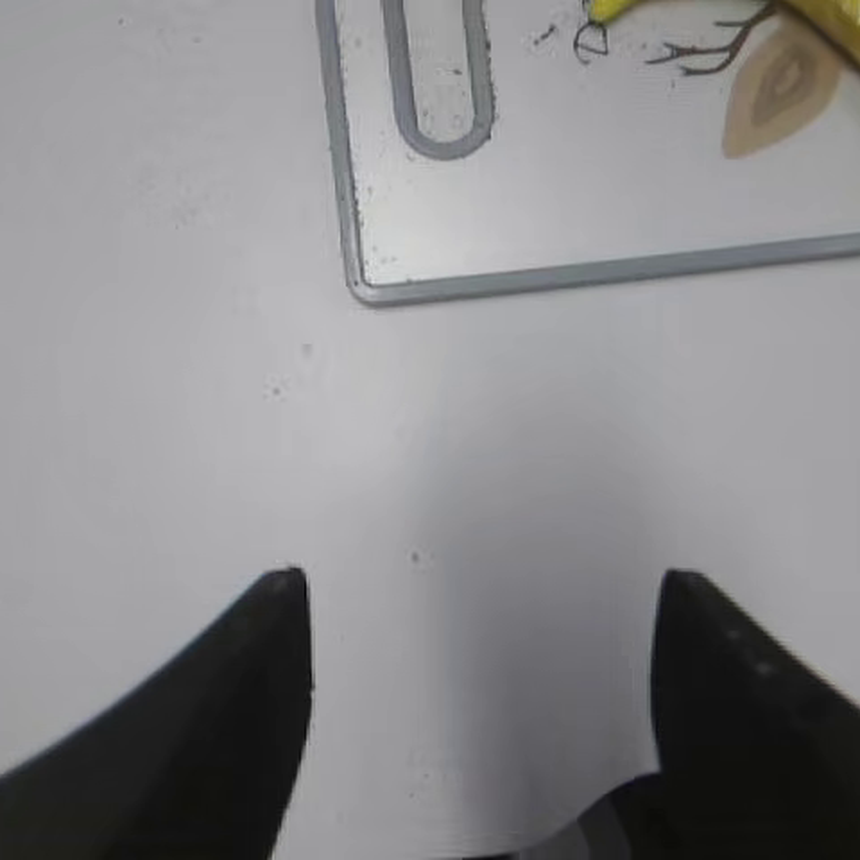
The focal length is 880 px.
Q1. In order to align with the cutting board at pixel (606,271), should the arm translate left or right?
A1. right

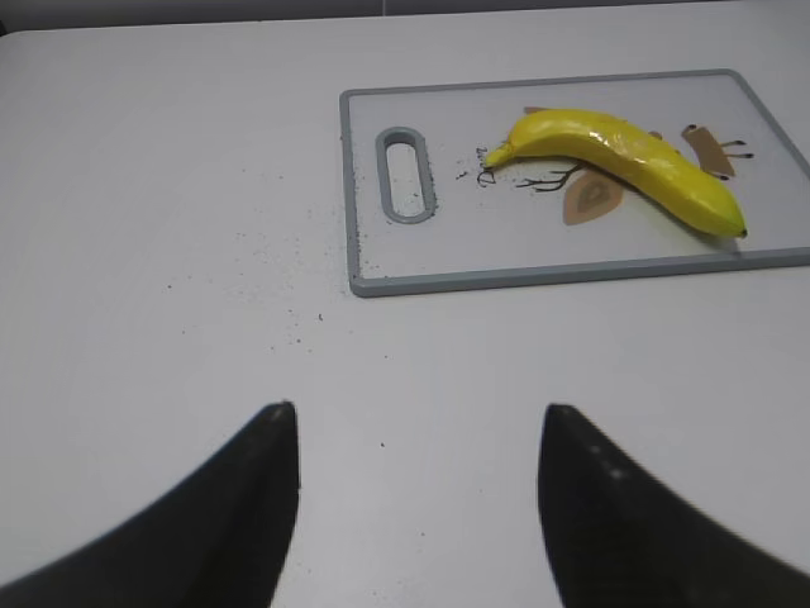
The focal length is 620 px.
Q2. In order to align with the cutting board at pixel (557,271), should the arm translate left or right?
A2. right

